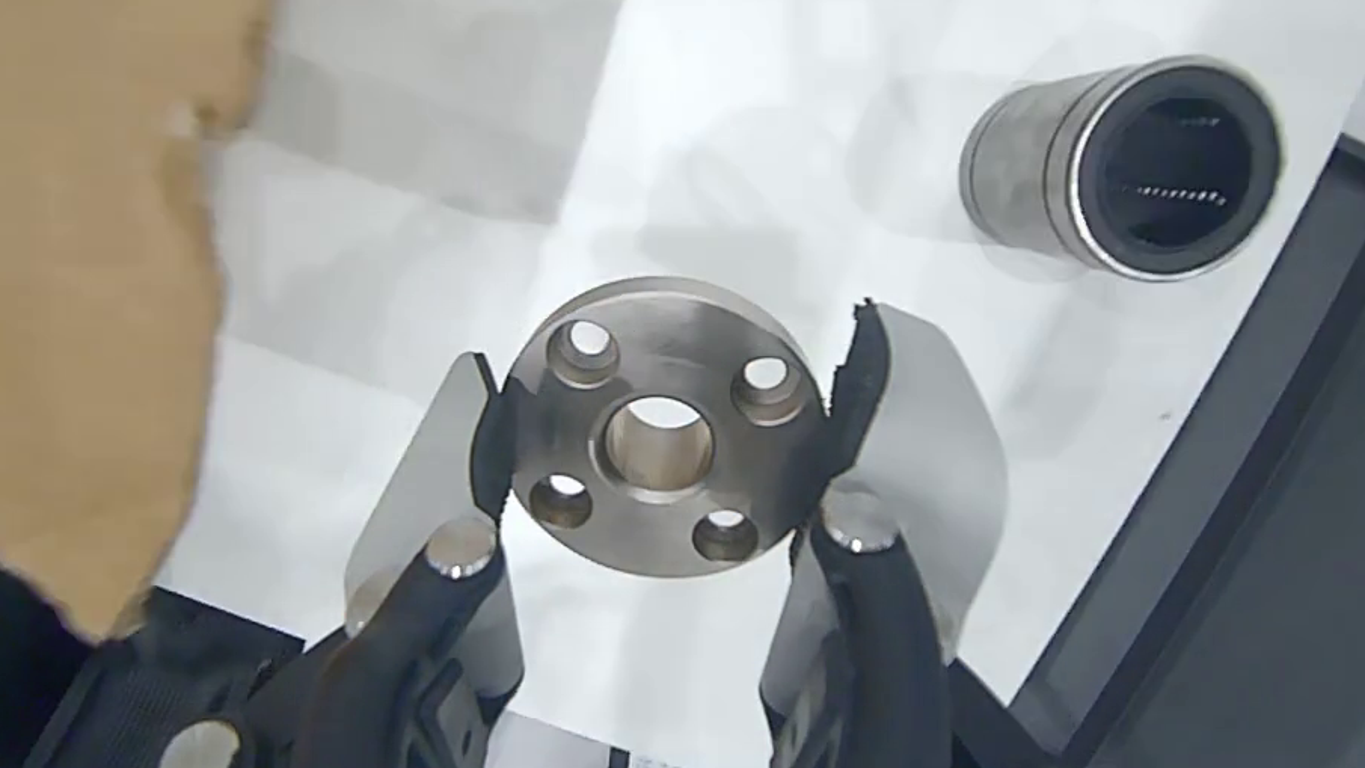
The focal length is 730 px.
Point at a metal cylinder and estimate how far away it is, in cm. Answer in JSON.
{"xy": [1144, 174], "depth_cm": 18.3}
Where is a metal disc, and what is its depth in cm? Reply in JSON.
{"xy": [714, 373], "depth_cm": 11.6}
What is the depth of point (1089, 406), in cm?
24.4
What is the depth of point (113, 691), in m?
0.664
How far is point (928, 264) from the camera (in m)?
0.235
